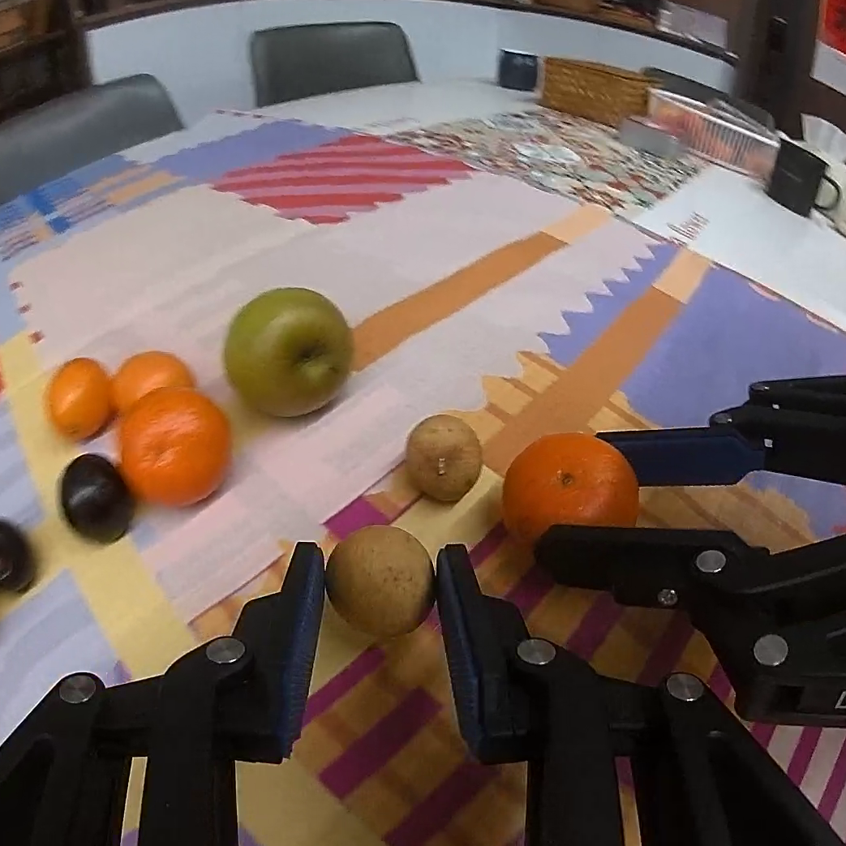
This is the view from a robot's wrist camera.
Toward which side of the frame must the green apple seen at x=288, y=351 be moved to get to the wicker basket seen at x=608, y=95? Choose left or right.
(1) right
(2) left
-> (1) right
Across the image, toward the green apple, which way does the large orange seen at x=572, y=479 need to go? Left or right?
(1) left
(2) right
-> (1) left
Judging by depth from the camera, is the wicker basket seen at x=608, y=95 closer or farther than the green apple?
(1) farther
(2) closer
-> (1) farther
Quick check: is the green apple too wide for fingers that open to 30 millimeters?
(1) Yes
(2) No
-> (1) Yes
